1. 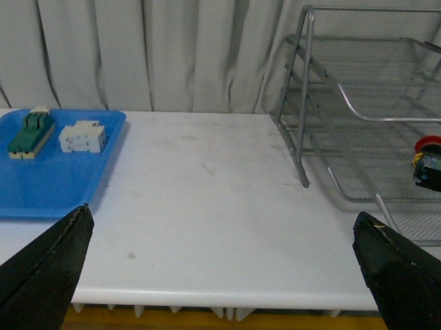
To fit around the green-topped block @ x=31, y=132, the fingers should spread 55 mm.
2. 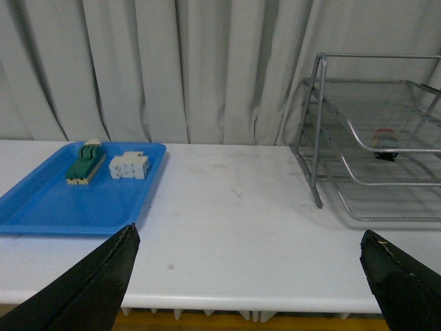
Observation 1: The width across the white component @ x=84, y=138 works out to 84 mm.
